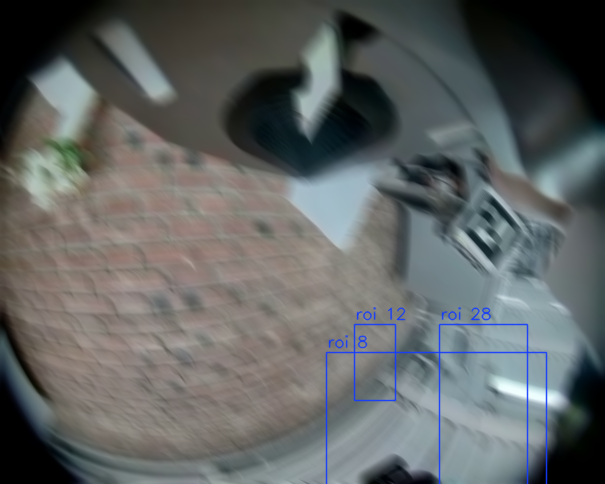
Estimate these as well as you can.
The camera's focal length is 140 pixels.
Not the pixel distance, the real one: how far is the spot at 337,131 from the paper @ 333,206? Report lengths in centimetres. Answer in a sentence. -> The vector from the spot at 337,131 to the paper @ 333,206 has a length of 15 centimetres.
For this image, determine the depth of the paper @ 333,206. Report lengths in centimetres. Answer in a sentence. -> Seen from the camera, the paper @ 333,206 lies at a depth of 21 centimetres.
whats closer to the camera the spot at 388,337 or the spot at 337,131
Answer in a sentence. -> The spot at 388,337 and the spot at 337,131 differ in depth, and the closer of them is the spot at 337,131.
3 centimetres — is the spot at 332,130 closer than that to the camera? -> no
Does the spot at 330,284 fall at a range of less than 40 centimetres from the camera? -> no
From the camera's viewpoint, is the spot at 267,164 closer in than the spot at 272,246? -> yes
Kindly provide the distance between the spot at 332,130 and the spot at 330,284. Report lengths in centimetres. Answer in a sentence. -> The distance separating the spot at 332,130 and the spot at 330,284 is roughly 50 centimetres.
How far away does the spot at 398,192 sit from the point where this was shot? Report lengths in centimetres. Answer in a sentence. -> Measured from the camera, the spot at 398,192 is 17 centimetres away.
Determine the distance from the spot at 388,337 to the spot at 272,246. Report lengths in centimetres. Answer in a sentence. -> The vector from the spot at 388,337 to the spot at 272,246 has a length of 114 centimetres.
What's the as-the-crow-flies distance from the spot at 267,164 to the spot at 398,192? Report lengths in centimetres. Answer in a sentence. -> The 3D distance between the spot at 267,164 and the spot at 398,192 comes to 18 centimetres.
